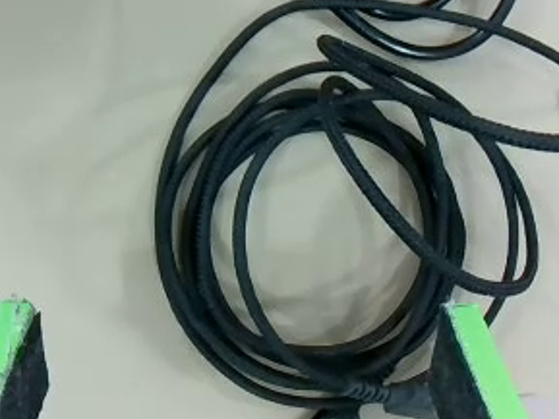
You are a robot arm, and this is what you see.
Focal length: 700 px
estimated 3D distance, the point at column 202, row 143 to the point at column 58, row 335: 8.7 cm.
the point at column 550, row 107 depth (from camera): 29.7 cm.
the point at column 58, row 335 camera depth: 24.2 cm.
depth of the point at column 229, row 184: 25.9 cm.
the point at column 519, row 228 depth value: 26.7 cm.
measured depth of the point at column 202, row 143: 25.1 cm.
